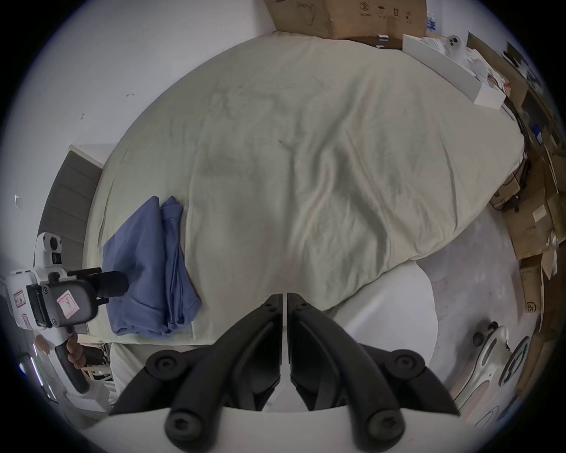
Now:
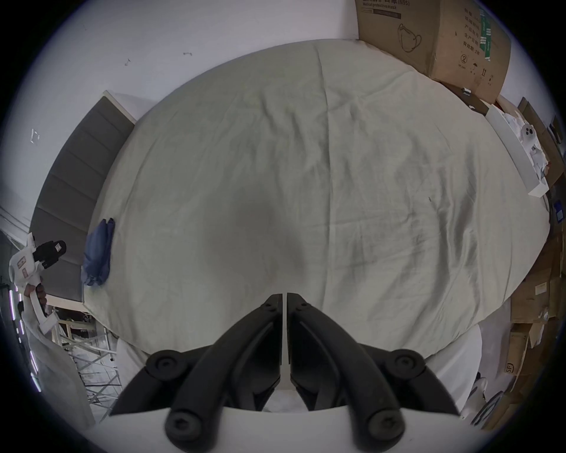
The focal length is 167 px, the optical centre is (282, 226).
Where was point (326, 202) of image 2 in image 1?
[190, 185]
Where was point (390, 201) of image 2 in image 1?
[235, 163]
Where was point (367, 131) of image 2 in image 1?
[231, 115]
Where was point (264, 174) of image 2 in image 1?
[162, 180]
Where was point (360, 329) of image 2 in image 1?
[216, 281]
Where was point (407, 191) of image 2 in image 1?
[254, 147]
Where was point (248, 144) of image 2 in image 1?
[158, 162]
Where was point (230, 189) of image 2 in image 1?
[147, 199]
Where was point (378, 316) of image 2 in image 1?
[228, 267]
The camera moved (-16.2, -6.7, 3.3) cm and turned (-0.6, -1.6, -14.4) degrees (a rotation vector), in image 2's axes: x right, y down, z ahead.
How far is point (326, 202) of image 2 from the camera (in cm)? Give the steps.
Match in image 1: (190, 185)
Lens distortion: too large to triangulate
Estimated depth ≈ 19.0 cm
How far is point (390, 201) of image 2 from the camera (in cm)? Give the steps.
Match in image 1: (235, 163)
Lens distortion: too large to triangulate
Estimated depth ≈ 17.2 cm
